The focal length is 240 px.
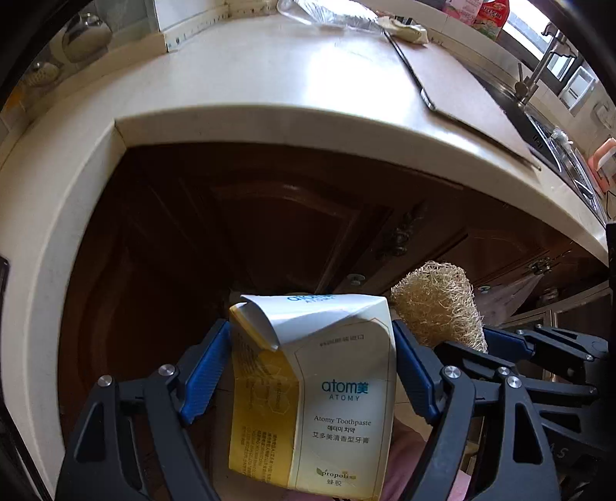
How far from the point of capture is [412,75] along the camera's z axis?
0.196 metres

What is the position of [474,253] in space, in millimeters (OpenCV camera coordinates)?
(296, -14, 341)

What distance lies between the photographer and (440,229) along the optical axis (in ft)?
0.946

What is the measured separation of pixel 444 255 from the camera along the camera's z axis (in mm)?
367

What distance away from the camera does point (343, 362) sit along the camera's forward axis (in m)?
0.092

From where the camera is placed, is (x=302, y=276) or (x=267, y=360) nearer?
(x=267, y=360)

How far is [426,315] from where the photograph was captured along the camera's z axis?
0.126 meters

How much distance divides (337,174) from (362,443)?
21.6 cm

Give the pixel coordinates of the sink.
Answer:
(539, 123)

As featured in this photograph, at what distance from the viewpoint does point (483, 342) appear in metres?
0.100

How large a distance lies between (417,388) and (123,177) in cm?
30.3

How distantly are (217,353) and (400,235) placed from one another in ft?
0.917

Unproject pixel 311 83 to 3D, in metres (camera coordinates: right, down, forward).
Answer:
(0.004, -0.150, 0.159)

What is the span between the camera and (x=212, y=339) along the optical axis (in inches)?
3.52

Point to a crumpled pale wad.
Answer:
[408,33]

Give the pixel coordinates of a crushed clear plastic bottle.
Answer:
(331,15)

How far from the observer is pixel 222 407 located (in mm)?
685

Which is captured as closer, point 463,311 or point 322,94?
point 463,311

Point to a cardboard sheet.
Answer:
[462, 84]

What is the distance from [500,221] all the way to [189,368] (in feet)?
1.161

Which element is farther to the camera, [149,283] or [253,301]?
[149,283]
